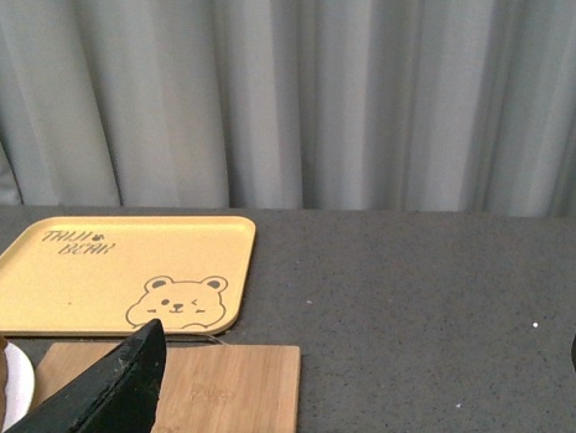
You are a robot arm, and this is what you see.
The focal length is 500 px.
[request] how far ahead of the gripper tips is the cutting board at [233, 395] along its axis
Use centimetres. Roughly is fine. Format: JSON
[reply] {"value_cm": 21}
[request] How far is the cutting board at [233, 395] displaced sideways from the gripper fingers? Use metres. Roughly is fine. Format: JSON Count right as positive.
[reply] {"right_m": -0.08}
